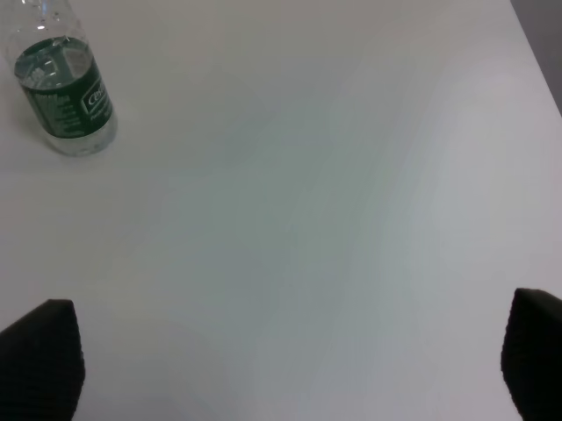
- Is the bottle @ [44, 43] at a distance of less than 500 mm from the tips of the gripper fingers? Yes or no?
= Yes
